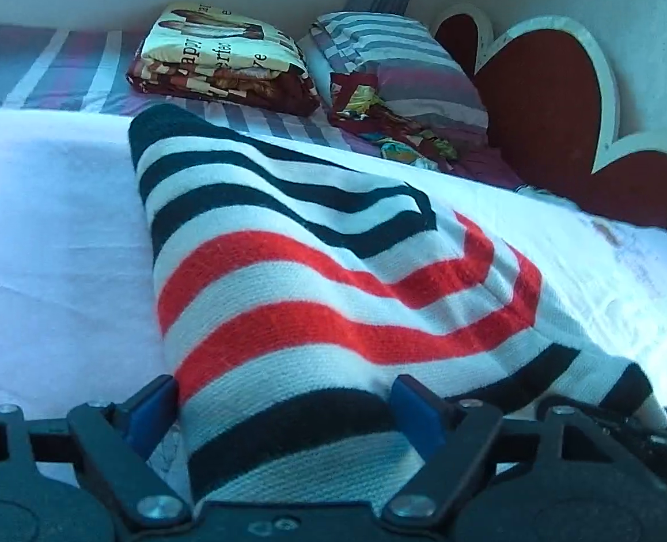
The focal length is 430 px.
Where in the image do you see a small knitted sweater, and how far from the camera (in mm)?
(299, 283), 143 mm

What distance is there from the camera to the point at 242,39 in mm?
1077

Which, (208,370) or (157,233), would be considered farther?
(157,233)

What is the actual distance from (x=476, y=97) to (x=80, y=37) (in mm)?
1354

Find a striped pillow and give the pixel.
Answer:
(402,58)

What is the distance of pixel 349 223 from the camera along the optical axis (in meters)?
0.227

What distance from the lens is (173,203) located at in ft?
0.547

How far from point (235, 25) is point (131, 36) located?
40.9cm

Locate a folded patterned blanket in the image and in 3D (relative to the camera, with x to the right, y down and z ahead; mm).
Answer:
(218, 58), at (-279, -542, 958)

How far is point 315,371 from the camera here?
0.121 metres

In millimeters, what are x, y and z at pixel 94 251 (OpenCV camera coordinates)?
(-118, -10, 189)

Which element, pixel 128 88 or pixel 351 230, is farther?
pixel 128 88

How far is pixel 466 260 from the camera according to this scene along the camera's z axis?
22.1 cm

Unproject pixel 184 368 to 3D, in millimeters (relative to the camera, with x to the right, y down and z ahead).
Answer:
(-47, 31, 128)

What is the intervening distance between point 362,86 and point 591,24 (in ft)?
2.966

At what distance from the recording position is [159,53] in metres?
0.906

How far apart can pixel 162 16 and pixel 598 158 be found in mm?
1443

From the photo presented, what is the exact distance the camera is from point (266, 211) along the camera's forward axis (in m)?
0.169

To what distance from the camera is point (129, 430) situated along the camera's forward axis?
0.091 meters

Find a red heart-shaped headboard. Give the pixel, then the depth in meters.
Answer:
[558,110], 1.223 meters

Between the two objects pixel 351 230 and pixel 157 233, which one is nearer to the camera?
pixel 157 233
